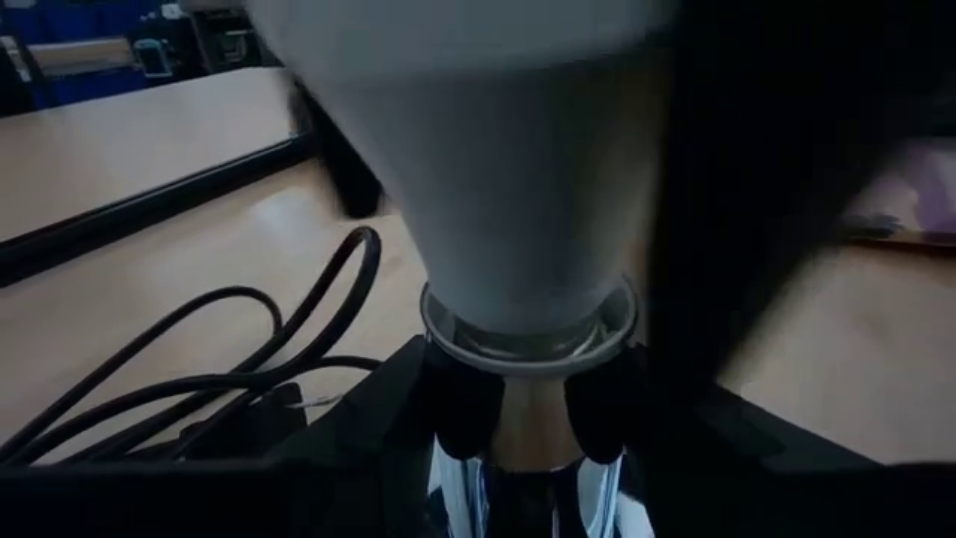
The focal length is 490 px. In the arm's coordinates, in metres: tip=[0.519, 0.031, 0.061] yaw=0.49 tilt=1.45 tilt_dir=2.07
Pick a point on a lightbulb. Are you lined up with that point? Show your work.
Lightbulb: pixel (492, 165)
Where the gripper would land if lowered vertically: (524, 520)
Gap right in the image ~ -0.007 m
Gap up in the image ~ -0.038 m (measured in the arm's xy plane; from this camera angle, the point appears above the landing spot)
Image right, in the arm's axes = (cos(yaw), sin(yaw)) = (cos(0.49), sin(0.49)) = (0.882, 0.471)
Image up, in the arm's axes = (-sin(yaw), cos(yaw)) = (-0.471, 0.882)
Move = gap right * image right + gap up * image up = -0.007 * (0.882, 0.471) + (-0.038) * (-0.471, 0.882) = (0.012, -0.037) m
New position = tip + move = (0.519, 0.031) + (0.012, -0.037) = (0.531, -0.006) m
Length of the move = sqrt(0.012**2 + (-0.037)**2) = 0.039 m
Lined up (within 0.02 m)? 0.039 >= 0.02, so no
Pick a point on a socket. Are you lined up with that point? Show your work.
Socket: pixel (516, 449)
Where the gripper would land if lowered vertically: (524, 520)
Gap right in the image ~ -0.004 m
Gap up in the image ~ -0.026 m (measured in the arm's xy plane; from this camera angle, the point appears above the landing spot)
Image right, in the arm's axes = (cos(yaw), sin(yaw)) = (cos(0.49), sin(0.49)) = (0.882, 0.471)
Image up, in the arm's axes = (-sin(yaw), cos(yaw)) = (-0.471, 0.882)
Move = gap right * image right + gap up * image up = -0.004 * (0.882, 0.471) + (-0.026) * (-0.471, 0.882) = (0.009, -0.025) m
New position = tip + move = (0.519, 0.031) + (0.009, -0.025) = (0.528, 0.006) m
Length of the move = sqrt(0.009**2 + (-0.025)**2) = 0.027 m
Lined up (within 0.02 m)? 0.027 >= 0.02, so no
